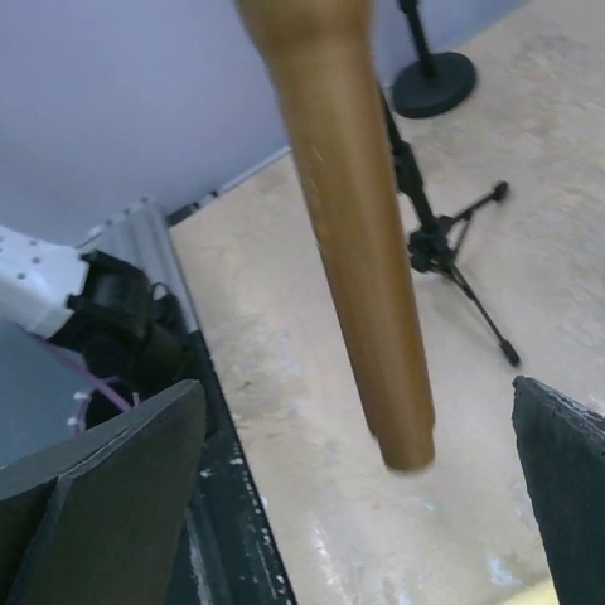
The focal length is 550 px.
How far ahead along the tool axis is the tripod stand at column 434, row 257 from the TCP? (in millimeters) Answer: 273 mm.
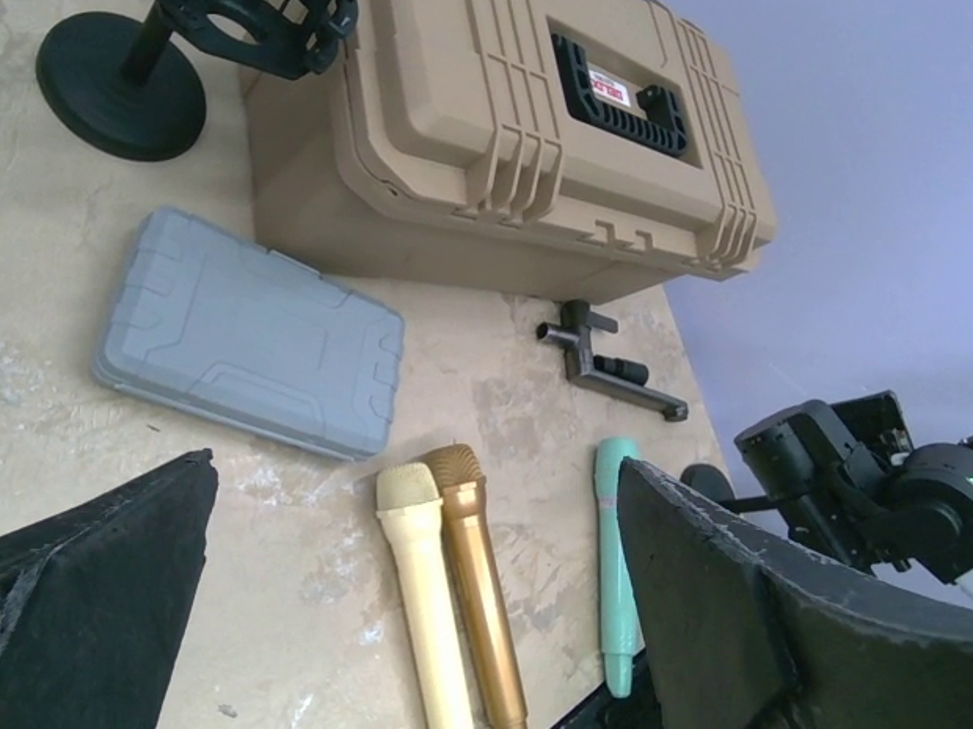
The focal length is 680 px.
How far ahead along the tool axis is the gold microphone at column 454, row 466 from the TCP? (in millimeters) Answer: 201 mm.
